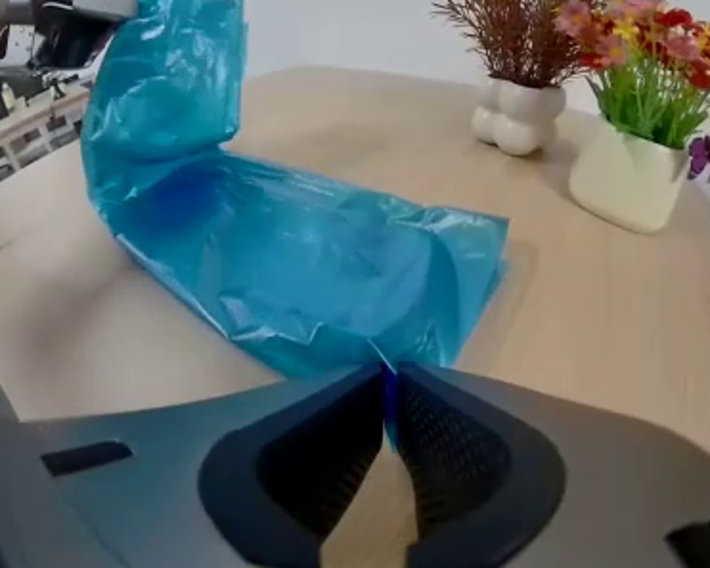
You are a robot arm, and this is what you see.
Which one's further back, point (318, 43) or point (464, 98)? Answer: point (318, 43)
I want to know how far point (546, 65) is from the camera. (in centimetres) Roughly is fine. Spell it out. Answer: nineteen centimetres
Which of point (362, 152) and point (295, 33) is at the front, depth-wise? Answer: point (362, 152)
